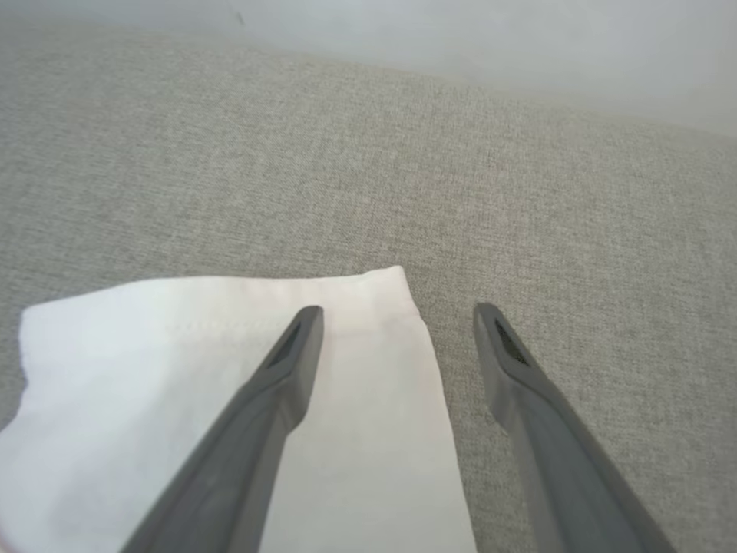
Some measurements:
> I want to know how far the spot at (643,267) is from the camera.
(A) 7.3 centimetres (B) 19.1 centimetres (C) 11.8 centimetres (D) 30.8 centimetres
C
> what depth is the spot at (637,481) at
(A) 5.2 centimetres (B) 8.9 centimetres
B
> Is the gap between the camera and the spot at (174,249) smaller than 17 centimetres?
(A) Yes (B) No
A
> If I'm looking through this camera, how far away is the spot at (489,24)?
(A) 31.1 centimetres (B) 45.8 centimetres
A
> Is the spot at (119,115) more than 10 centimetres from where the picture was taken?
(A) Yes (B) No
A
